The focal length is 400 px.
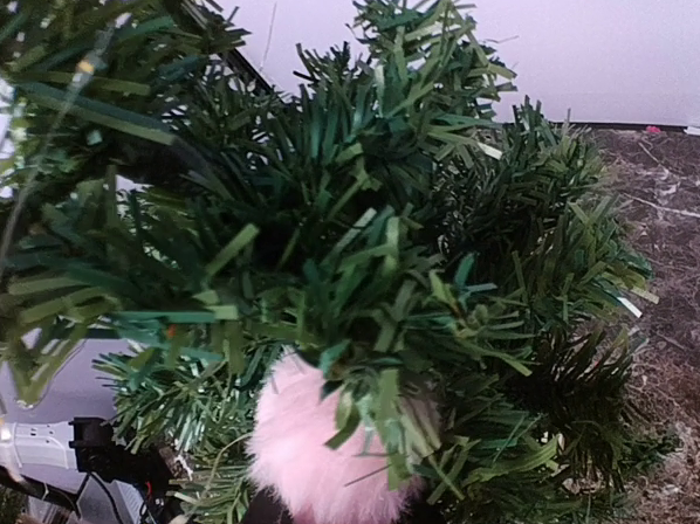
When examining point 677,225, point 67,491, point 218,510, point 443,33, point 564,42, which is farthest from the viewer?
point 67,491

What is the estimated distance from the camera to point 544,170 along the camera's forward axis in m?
0.114

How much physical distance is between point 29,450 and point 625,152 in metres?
0.907

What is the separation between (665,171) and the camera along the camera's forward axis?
1.187ft

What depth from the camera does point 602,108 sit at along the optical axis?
457mm

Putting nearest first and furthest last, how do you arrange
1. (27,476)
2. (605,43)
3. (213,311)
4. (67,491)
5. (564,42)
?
(213,311) → (605,43) → (564,42) → (27,476) → (67,491)

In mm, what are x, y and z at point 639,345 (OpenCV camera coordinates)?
(265, 76, 296)

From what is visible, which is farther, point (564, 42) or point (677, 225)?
point (564, 42)

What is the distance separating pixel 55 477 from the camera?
0.611m

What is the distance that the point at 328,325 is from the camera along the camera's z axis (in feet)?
0.214

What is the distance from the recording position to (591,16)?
359 millimetres

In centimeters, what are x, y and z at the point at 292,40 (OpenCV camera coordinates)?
(-10.6, -41.4, 66.6)

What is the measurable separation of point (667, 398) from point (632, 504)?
0.095m

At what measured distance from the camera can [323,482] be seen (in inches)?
2.73

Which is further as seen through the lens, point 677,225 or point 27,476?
point 27,476

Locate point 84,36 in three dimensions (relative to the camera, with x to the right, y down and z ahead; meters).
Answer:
(-0.041, -0.035, 0.046)

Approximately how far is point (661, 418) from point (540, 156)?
29.4cm

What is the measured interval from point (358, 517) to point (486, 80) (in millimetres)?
106

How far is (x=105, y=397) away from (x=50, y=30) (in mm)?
860

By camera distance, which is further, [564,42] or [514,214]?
[564,42]

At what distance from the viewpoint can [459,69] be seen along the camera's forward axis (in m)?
0.089

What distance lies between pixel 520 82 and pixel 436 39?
525 millimetres

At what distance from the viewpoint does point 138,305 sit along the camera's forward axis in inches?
2.21
